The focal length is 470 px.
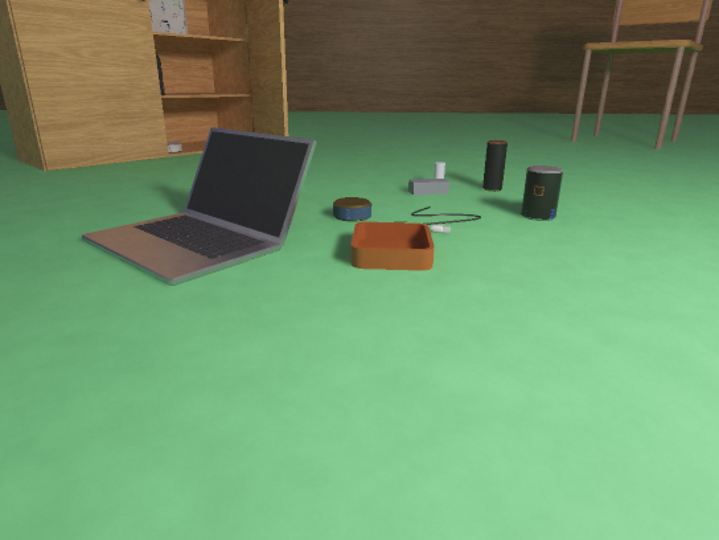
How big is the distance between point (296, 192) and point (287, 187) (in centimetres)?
2.7

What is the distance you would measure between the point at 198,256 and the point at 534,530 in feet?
2.027

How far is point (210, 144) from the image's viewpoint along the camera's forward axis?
0.998 metres

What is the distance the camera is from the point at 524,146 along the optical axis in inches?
85.65

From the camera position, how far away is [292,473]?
36.8 centimetres

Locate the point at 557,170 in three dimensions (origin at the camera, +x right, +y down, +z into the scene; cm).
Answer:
(42.0, -21.3, 98.6)

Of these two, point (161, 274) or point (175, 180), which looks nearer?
point (161, 274)

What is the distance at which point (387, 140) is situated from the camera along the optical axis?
7.580 feet

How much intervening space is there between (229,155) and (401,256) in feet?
1.476

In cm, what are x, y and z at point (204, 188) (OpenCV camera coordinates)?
(-32.9, -17.3, 98.4)

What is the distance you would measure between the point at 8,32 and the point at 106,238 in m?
1.018

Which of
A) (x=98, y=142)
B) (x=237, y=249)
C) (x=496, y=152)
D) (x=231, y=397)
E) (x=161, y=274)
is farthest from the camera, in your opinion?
(x=98, y=142)

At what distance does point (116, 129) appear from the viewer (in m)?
1.603

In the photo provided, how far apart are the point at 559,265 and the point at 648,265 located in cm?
15.0

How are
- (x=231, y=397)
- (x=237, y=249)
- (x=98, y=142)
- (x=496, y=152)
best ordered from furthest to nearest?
1. (x=98, y=142)
2. (x=496, y=152)
3. (x=237, y=249)
4. (x=231, y=397)

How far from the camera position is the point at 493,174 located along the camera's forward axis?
1.262 metres

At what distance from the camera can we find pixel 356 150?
78.68 inches

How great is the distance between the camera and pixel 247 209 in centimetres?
89.2

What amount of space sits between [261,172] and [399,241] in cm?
29.6

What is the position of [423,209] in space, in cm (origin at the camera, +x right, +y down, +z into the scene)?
(15.0, -14.2, 109.0)

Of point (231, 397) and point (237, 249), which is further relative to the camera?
point (237, 249)

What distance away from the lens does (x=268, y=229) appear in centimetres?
84.9
